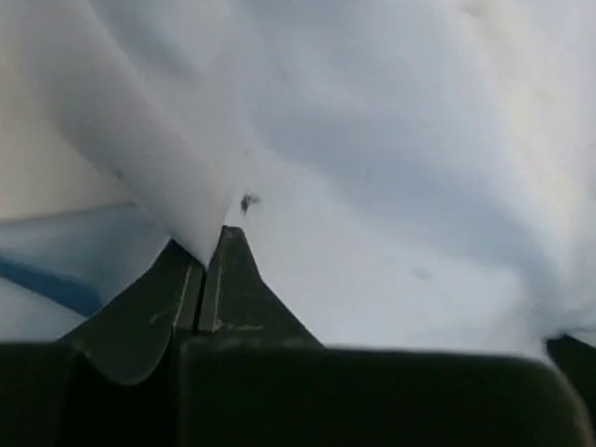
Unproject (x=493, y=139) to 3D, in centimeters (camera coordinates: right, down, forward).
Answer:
(7.8, -3.4, 26.2)

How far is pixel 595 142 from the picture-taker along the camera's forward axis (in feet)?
1.015

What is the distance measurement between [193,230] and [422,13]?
123 mm

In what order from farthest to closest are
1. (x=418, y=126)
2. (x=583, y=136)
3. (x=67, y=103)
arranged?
(x=583, y=136)
(x=418, y=126)
(x=67, y=103)

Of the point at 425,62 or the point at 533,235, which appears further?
the point at 533,235

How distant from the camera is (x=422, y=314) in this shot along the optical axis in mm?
316

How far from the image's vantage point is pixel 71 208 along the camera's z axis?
208 millimetres

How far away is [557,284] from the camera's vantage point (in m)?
0.350

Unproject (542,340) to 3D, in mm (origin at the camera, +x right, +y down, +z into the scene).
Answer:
(141, 67, 393)

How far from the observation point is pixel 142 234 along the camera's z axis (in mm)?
222

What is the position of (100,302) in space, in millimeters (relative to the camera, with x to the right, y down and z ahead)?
(-71, 28, 226)

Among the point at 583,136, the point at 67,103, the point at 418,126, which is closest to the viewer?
the point at 67,103

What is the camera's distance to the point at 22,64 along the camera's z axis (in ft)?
0.564

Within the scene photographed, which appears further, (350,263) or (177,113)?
(350,263)

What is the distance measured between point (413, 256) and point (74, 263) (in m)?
0.149

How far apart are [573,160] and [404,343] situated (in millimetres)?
116

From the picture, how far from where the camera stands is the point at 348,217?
0.864 ft

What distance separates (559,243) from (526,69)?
0.342ft

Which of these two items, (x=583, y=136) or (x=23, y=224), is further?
(x=583, y=136)

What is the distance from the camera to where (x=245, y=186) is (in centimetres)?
22.9

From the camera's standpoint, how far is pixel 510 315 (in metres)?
0.351

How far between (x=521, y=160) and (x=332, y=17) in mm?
124

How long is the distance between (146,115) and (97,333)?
122mm
